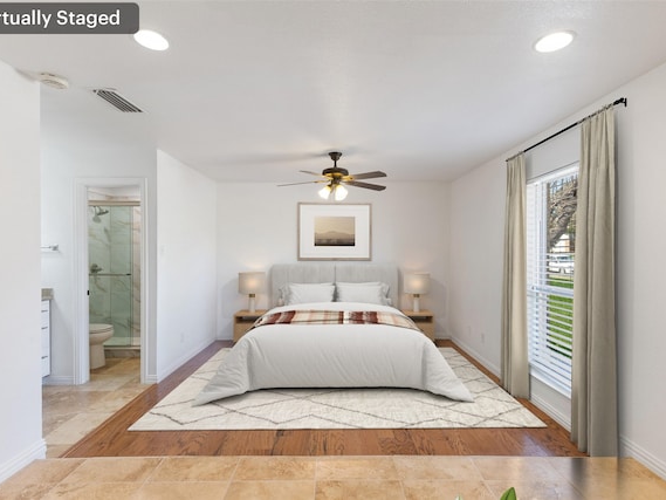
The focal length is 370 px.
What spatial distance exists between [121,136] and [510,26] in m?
3.26

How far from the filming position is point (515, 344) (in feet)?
11.2

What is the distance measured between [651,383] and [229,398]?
10.1ft

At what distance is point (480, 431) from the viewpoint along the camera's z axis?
9.10 ft

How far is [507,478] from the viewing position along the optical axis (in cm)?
204

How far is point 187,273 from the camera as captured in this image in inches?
181

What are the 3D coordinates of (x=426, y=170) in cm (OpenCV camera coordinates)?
(122, -104, 483)

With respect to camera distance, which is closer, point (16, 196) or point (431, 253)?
point (16, 196)

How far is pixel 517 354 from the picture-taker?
3.41 m

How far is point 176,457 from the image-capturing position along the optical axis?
2287 millimetres

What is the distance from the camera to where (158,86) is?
234 cm

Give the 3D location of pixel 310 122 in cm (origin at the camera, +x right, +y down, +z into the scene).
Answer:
(-18, -103, 298)

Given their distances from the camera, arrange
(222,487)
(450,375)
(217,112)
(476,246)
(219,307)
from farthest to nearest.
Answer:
(219,307), (476,246), (450,375), (217,112), (222,487)

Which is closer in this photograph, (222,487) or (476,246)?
(222,487)

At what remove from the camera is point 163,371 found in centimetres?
392

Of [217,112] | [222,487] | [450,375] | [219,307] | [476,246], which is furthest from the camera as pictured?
[219,307]

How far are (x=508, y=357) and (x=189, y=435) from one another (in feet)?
9.45

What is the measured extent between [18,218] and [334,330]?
8.18 feet

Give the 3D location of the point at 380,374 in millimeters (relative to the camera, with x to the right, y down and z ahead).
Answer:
(444, 1150, 3431)

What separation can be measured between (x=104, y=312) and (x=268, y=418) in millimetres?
3859

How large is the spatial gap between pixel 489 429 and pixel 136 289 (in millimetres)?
4997

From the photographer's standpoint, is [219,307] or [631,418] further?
[219,307]

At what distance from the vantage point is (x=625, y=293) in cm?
233
